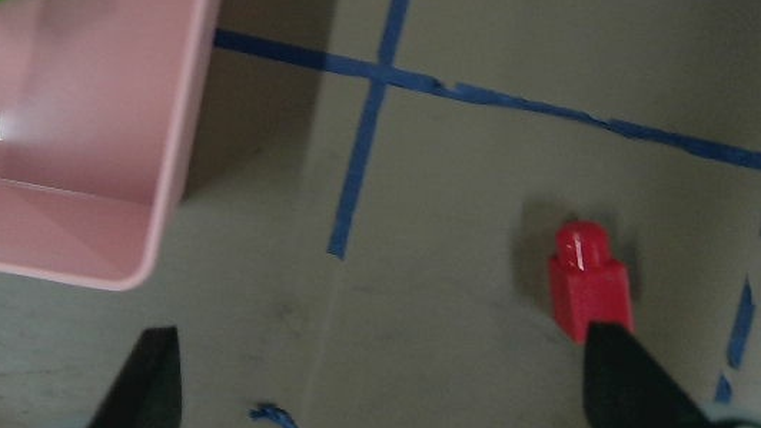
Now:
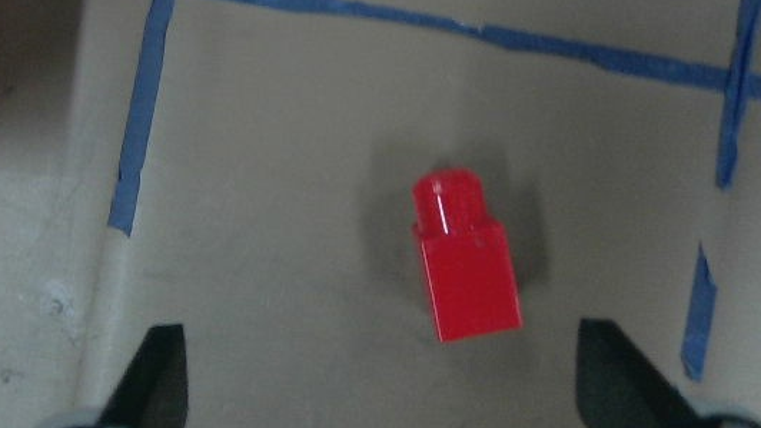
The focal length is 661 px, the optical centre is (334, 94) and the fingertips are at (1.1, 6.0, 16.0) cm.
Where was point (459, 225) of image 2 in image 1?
[591, 263]
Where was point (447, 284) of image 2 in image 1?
[582, 304]
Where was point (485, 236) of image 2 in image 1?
[610, 272]
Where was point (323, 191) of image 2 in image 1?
[486, 232]
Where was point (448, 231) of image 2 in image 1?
[583, 266]
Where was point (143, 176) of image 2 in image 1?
[354, 217]
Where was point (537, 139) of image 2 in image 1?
[641, 201]
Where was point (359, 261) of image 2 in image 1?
[508, 281]
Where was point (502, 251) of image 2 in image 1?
[622, 282]
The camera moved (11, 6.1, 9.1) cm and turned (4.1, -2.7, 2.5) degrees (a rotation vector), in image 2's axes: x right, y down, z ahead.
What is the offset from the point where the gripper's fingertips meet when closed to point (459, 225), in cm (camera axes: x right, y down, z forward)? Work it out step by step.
Same point in image 1: (591, 263)
Lens distortion: small
With the camera's turn undone = (591, 263) rotated by (-4.1, 2.7, -2.5) degrees = (642, 306)
Shift in x = 642 - 459 = 183 px
Pixels from centre = 642 - 334 = 308 px
Depth = (focal length * move right - pixels from centre * move ahead) / shift = (661 * 11 - 308 * 9.1) / 183 = (7271 - 2802.8) / 183 = 4468.2 / 183 = 24.4 cm
Right of the camera = (x - centre x) * depth / focal length = (459 - 334) * 24.4 / 661 = 4.6 cm
Down from the camera = (y - centre y) * depth / focal length = (225 - 94) * 24.4 / 661 = 4.8 cm
From the fingertips = (right, down, depth) - fingertips = (4.6, 4.8, 24.4) - (1.1, 6.0, 16.0) = (3.5, -1.2, 8.4) cm
Between the fingers? no
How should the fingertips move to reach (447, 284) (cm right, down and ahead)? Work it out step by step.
Same point in image 1: (582, 304)
Lens distortion: small
With the camera's turn undone = (582, 304) rotated by (-4.1, 2.7, -2.5) degrees = (636, 350)
Shift in x = 636 - 447 = 189 px
Pixels from centre = 636 - 334 = 302 px
Depth = (focal length * move right - pixels from centre * move ahead) / shift = (661 * 11 - 302 * 9.1) / 189 = (7271 - 2748.2) / 189 = 4522.8 / 189 = 23.9 cm
Right of the camera = (x - centre x) * depth / focal length = (447 - 334) * 23.9 / 661 = 4.1 cm
Down from the camera = (y - centre y) * depth / focal length = (284 - 94) * 23.9 / 661 = 6.9 cm
From the fingertips = (right, down, depth) - fingertips = (4.1, 6.9, 23.9) - (1.1, 6.0, 16.0) = (3.0, 0.9, 7.9) cm
Between the fingers? no
